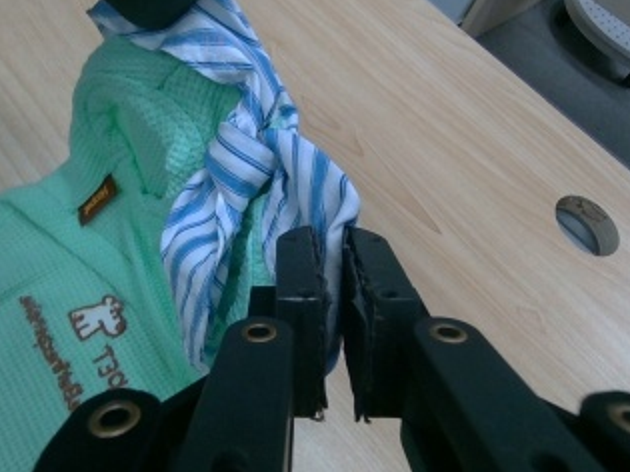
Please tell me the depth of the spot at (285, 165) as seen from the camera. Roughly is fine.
0.10 m
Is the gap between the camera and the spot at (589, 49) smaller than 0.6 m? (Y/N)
N
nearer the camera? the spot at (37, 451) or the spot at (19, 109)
The spot at (37, 451)
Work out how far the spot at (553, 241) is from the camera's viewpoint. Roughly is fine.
0.30 m
